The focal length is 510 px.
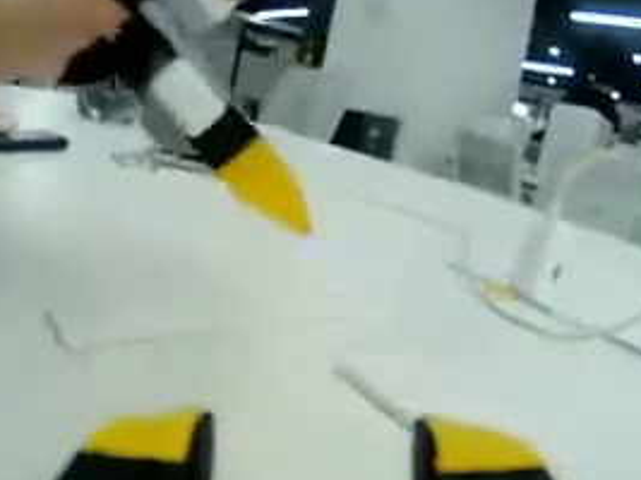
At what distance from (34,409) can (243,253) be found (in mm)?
239

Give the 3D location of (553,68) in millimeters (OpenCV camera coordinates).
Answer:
(2376, -1674, 4517)

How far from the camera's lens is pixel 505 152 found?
2.461 metres

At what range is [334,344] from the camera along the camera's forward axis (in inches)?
10.54

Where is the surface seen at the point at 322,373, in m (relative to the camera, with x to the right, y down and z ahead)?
(0.001, 0.064, 0.236)

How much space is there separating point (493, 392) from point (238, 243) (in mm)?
234

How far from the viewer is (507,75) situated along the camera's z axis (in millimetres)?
3146

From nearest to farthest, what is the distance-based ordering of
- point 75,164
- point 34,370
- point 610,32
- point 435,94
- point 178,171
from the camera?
1. point 34,370
2. point 75,164
3. point 178,171
4. point 435,94
5. point 610,32

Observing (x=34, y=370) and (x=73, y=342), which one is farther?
(x=73, y=342)

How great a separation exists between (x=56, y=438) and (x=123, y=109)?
92.8cm

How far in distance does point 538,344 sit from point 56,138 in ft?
1.942

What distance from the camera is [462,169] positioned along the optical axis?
2.698 meters

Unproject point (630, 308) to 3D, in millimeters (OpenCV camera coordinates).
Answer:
(309, 77, 437)

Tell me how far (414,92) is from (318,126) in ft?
3.894

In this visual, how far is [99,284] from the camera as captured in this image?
26.6cm

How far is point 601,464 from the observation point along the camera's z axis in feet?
0.616

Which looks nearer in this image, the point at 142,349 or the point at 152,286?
the point at 142,349

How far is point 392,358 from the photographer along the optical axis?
0.264 m

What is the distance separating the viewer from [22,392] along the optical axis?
0.159 m

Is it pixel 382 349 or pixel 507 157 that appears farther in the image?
pixel 507 157

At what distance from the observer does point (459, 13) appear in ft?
8.944

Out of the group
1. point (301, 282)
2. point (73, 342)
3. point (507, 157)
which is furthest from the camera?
point (507, 157)

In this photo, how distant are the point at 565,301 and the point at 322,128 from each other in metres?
1.487
